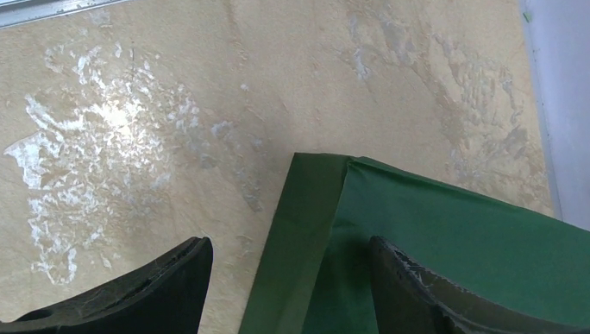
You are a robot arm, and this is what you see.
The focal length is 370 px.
Operator: From this vantage point, how far off is the spot at pixel (x=519, y=97)? Use mm.
Robot: About 270 millimetres.
Operator: Compared with the spot at pixel (x=410, y=43), is the spot at pixel (x=407, y=310) farther from the camera? Reply YES or NO.
Robot: NO.
Operator: how far is the spot at pixel (x=295, y=122) from the spot at pixel (x=519, y=97) in real life
Use mm.
Robot: About 175 millimetres.
Operator: Along the viewing direction, how far away is the spot at pixel (x=121, y=168)? Use mm.
Robot: About 195 millimetres.
